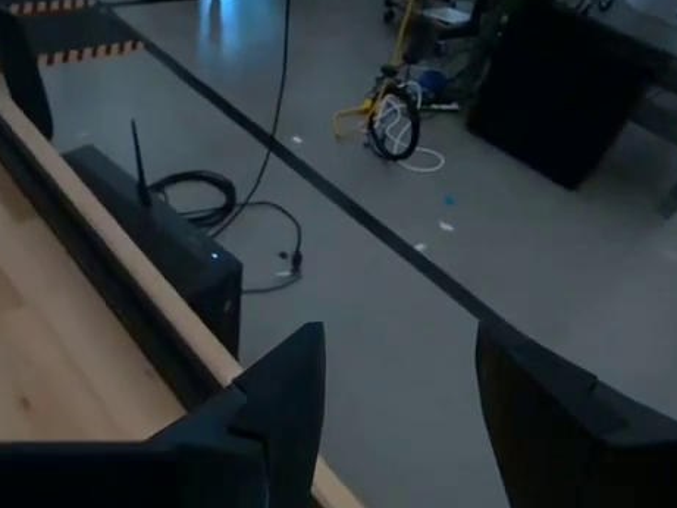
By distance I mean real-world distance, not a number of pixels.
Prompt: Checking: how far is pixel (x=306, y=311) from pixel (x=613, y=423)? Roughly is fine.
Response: 53 in

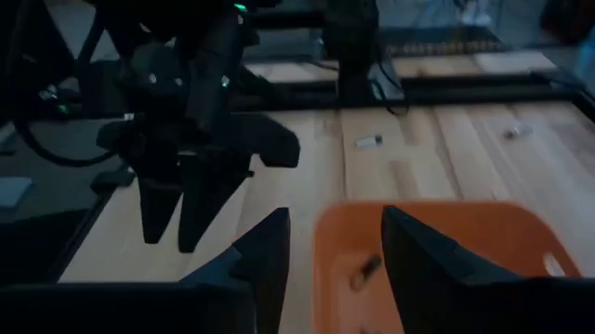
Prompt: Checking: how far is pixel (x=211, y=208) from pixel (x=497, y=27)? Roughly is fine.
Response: 130 in

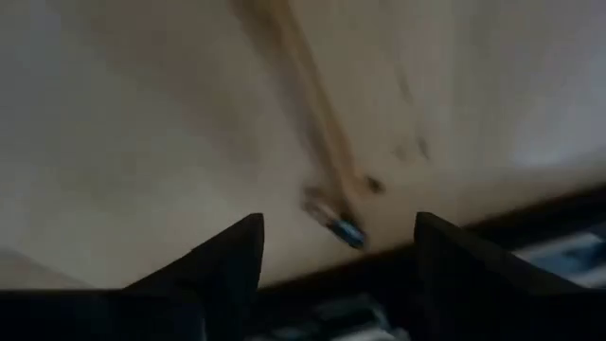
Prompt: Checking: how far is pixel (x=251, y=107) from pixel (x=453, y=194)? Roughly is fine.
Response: 4 in

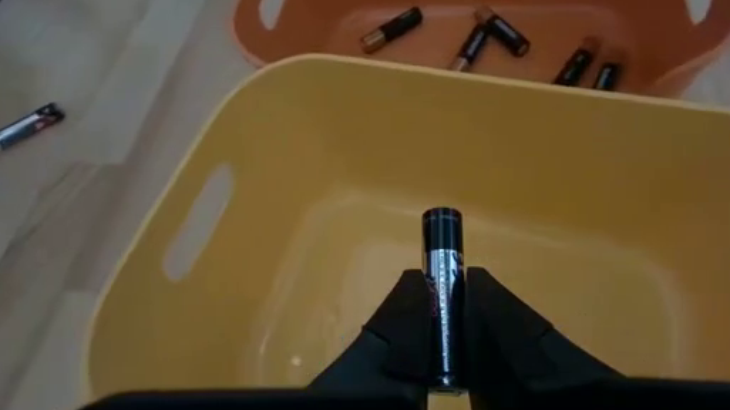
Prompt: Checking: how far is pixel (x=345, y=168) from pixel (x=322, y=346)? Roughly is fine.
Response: 3 in

